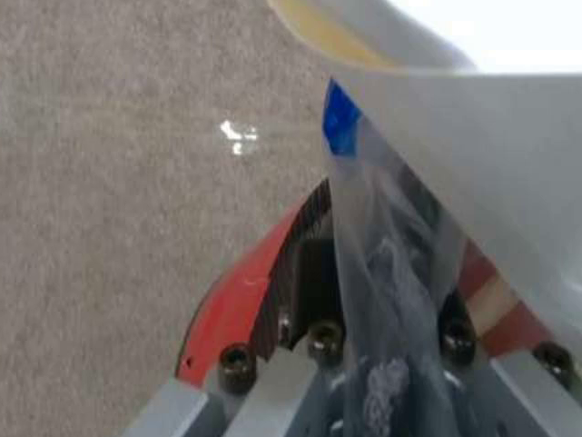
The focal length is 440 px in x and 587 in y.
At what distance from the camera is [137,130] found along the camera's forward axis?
47.1 centimetres

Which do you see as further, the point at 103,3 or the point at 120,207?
the point at 103,3

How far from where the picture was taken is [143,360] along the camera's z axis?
1.345ft

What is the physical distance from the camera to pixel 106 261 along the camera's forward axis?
423 mm

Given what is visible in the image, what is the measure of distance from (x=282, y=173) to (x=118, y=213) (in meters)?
0.178

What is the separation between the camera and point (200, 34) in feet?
1.746

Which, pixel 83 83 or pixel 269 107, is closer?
pixel 83 83

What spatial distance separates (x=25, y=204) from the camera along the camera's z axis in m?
0.413

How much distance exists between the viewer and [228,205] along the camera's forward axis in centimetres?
48.2

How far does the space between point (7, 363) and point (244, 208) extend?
0.768 ft

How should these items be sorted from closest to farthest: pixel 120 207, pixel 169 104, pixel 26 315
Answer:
pixel 26 315 → pixel 120 207 → pixel 169 104

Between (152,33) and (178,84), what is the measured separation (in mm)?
54

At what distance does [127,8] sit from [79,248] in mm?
214

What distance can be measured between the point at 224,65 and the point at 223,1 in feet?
0.237

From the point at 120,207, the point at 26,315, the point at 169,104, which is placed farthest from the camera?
the point at 169,104

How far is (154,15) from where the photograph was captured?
1.699 feet

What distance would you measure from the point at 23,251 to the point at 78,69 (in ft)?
0.496

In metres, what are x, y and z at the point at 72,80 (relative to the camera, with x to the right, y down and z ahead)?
(-0.218, -0.103, 0.462)

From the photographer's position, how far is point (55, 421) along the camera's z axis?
37.3 centimetres

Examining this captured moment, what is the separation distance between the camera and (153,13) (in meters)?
0.519

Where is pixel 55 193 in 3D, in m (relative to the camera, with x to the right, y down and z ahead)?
(-0.215, -0.017, 0.425)

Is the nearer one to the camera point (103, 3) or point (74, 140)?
point (74, 140)

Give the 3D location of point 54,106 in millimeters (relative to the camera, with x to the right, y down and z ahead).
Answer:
(-228, -81, 448)
